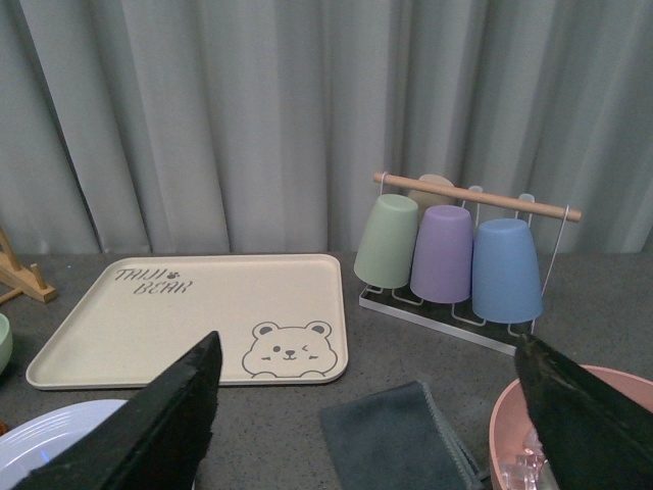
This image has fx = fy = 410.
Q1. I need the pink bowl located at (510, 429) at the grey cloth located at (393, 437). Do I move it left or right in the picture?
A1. left

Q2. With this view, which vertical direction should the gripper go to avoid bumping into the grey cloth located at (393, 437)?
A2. up

